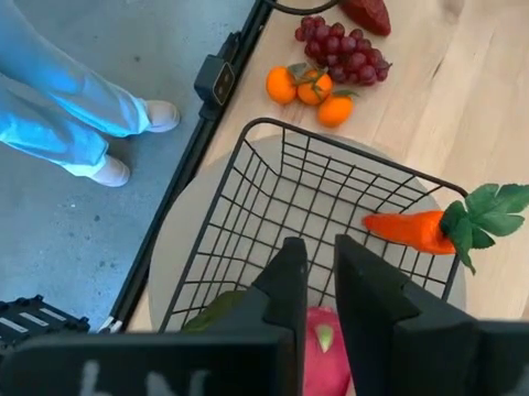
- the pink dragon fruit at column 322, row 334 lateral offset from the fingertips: 3.1 centimeters to the right.
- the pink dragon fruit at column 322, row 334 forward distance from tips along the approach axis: 16.7 centimeters.
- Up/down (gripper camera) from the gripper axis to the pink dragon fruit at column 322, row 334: Down.
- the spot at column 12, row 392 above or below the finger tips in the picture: Below.
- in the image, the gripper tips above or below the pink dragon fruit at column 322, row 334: Above.
